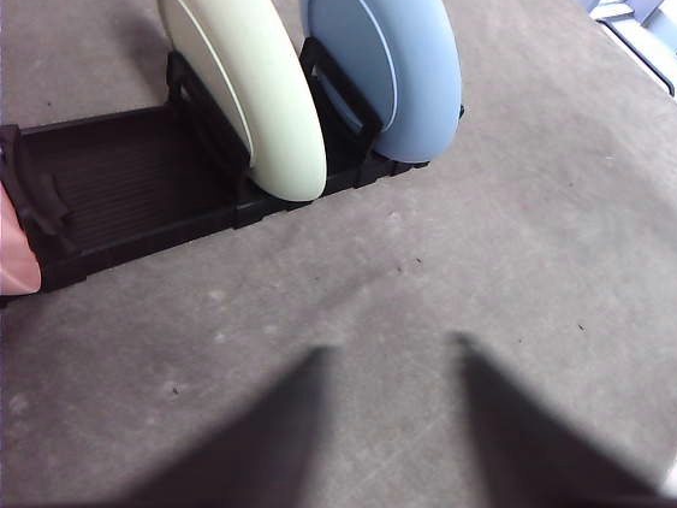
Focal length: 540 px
Prompt: Robot, is the rack near (131, 182) under 60 cm from your finger tips?
Response: Yes

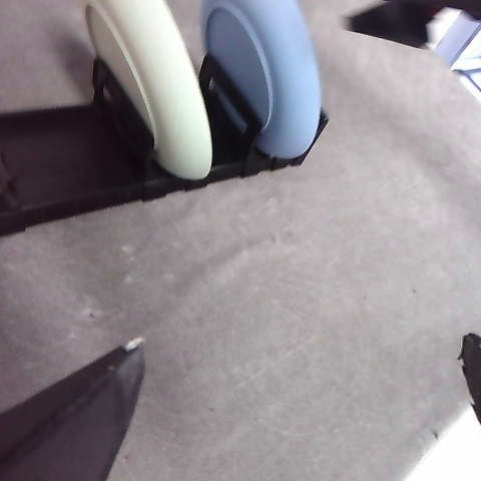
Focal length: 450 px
Prompt: Robot, is the rack near (56, 160) under 20 cm from your finger tips?
Response: No

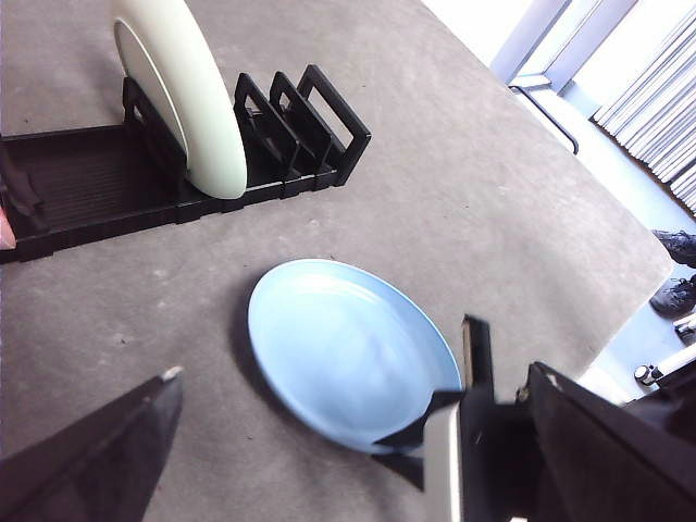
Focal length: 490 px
Prompt: Robot, is the pale white plate near (186, 99) under 10 cm from your finger tips?
Response: No

